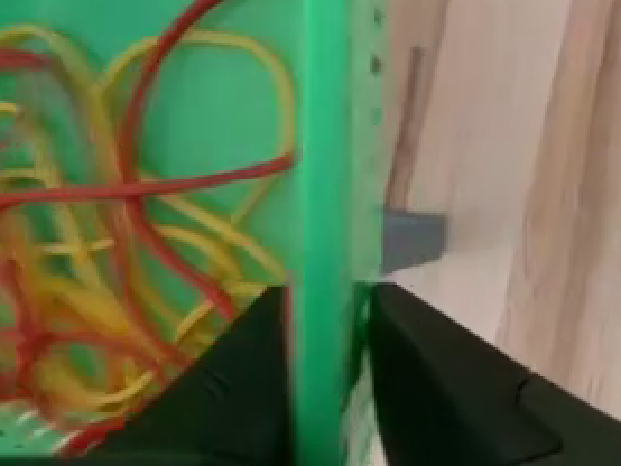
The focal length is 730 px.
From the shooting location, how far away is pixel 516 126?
0.259m

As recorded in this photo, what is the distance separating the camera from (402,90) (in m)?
0.281

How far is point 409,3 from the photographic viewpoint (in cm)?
27.6

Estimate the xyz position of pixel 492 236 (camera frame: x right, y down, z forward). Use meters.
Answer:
(0.065, 0.001, 0.267)

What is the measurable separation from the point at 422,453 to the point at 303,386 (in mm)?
15

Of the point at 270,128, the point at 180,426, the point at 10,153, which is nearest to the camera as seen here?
the point at 180,426

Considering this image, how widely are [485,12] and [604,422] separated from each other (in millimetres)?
220

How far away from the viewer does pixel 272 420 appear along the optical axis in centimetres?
6.8

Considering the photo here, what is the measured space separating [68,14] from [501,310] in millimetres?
180

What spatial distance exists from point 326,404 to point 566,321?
19.6cm

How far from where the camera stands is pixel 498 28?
25.9 centimetres

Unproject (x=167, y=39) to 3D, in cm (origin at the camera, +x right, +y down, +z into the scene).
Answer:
(-4.2, -5.6, 20.5)

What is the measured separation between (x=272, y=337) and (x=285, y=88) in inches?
4.91

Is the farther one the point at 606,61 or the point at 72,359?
the point at 606,61

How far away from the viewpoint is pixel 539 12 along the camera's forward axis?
0.251 metres

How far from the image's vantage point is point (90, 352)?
0.216 metres

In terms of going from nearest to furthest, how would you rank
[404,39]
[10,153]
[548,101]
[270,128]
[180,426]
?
[180,426], [270,128], [10,153], [548,101], [404,39]

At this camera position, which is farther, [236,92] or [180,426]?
[236,92]

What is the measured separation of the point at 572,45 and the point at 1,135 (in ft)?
0.636

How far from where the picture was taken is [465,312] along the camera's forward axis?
0.276 metres

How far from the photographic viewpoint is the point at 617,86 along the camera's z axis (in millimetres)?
240

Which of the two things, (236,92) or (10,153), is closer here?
(236,92)

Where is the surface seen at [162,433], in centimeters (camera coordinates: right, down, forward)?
(-1.3, 1.8, 6.4)
